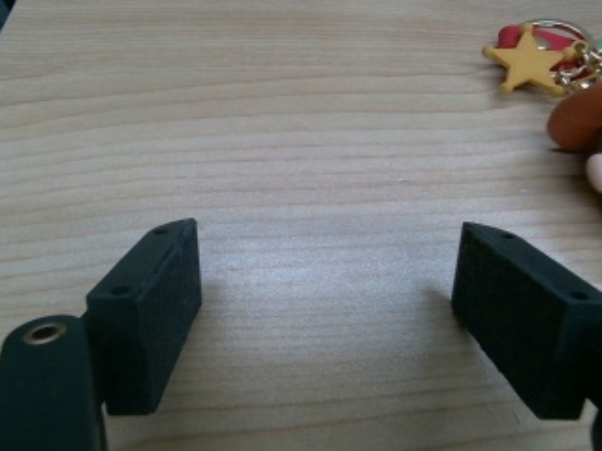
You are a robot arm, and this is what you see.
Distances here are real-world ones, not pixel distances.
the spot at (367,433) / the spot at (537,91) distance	13.0 cm.
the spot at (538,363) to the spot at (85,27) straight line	18.5 cm.
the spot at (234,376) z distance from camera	9.6 cm.
